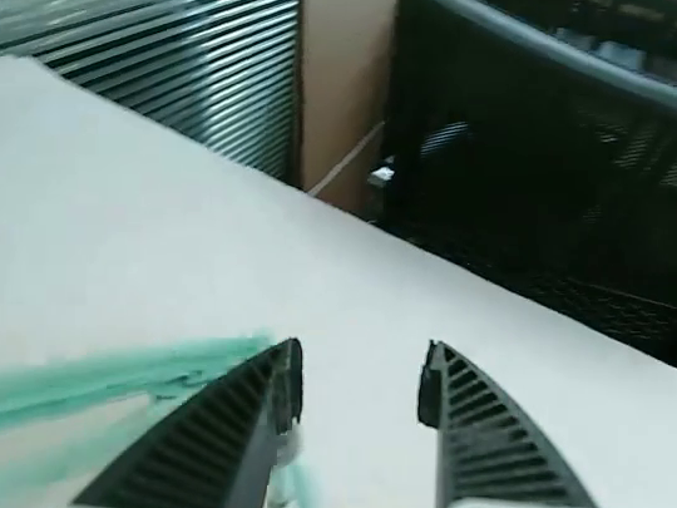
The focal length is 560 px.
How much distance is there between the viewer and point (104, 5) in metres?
0.767

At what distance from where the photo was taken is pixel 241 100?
3.576 ft

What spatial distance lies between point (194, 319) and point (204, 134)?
0.686 metres

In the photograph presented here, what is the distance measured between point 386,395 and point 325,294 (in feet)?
0.334

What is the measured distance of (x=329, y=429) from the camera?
1.218 ft

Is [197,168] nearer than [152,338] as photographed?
No

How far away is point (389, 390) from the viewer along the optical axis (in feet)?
1.311

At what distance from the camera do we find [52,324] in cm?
40.1

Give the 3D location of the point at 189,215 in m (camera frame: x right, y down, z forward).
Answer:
(-0.132, -0.034, 0.503)

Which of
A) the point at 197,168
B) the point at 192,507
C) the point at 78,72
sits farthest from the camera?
the point at 78,72

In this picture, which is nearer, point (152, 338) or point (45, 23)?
point (152, 338)

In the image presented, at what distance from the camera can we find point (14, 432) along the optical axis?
0.344 m

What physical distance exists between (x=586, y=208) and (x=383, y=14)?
0.883m

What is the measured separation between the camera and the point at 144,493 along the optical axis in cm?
8.2

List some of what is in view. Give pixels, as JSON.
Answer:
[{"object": "green zip", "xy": [77, 385]}]

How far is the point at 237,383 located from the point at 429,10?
0.441 metres

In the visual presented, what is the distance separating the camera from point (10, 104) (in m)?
0.579

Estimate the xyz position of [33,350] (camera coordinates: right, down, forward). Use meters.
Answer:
(-0.207, 0.065, 0.384)
